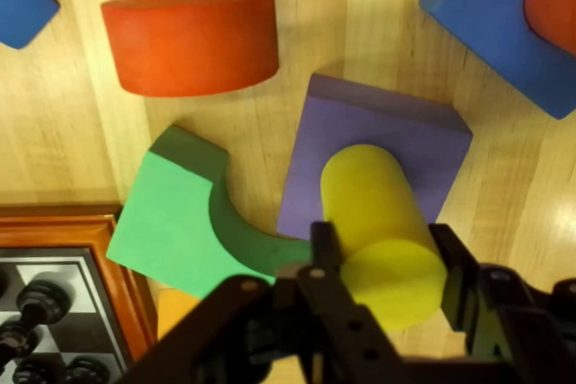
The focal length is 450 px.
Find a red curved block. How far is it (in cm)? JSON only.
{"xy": [193, 44], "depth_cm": 18.5}
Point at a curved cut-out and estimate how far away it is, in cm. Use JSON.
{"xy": [185, 240], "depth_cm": 23.8}
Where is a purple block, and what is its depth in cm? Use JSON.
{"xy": [356, 114], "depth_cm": 19.6}
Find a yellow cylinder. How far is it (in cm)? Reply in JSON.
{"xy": [394, 271], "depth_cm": 14.2}
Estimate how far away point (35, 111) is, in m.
0.250
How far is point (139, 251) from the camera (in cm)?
24.8
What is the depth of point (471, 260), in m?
0.137
